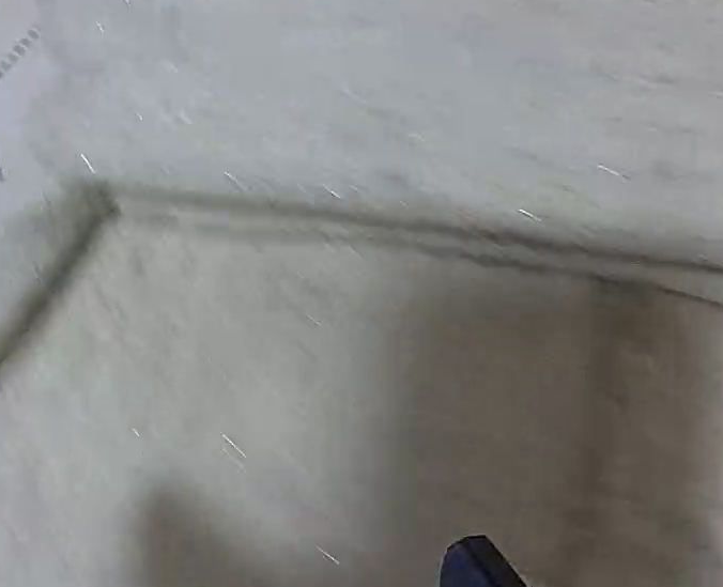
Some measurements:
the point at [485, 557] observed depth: 10.1 cm.
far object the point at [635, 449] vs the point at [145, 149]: The point at [145, 149].
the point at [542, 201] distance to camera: 18.3 cm.
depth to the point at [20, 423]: 17.8 cm.
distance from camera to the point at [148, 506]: 16.8 cm.
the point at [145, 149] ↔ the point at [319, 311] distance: 7.9 cm.
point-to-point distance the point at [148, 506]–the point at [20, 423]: 5.0 cm.
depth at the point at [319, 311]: 18.2 cm.
